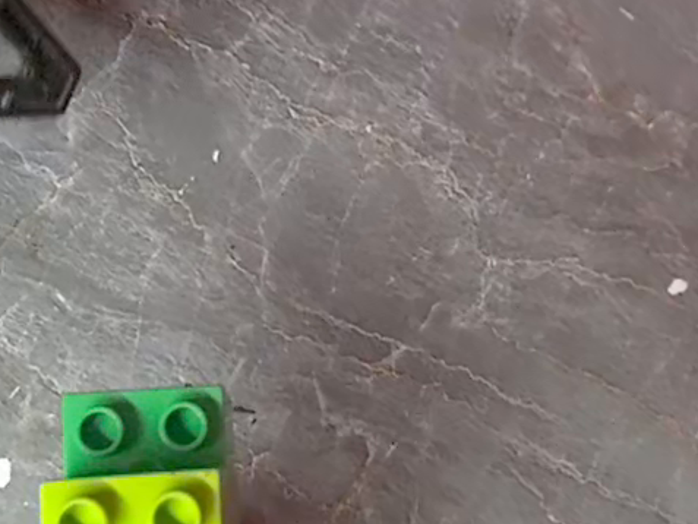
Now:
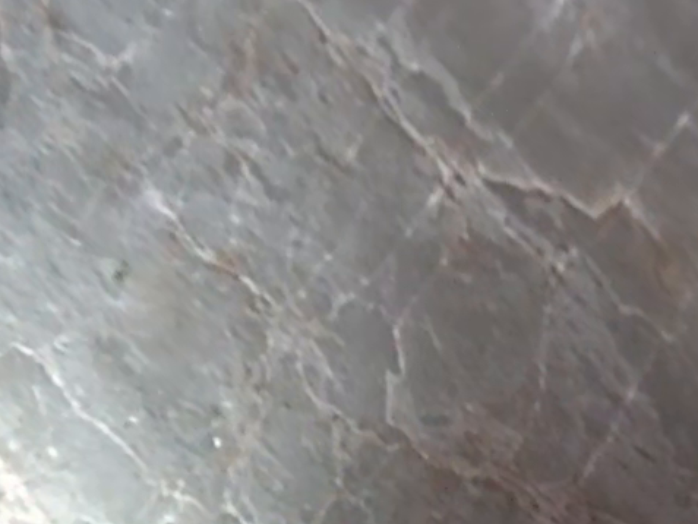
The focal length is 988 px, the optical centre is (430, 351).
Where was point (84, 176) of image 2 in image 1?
out of view
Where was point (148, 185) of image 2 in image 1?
out of view
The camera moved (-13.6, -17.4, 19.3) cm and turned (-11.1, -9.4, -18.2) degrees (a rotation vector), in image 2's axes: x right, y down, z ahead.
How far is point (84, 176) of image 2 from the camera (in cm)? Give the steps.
Match in image 1: out of view, so can't triangulate
Depth by eye ≈ 13.1 cm
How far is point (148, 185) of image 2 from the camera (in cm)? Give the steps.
Match in image 1: out of view, so can't triangulate
Depth by eye ≈ 13.2 cm
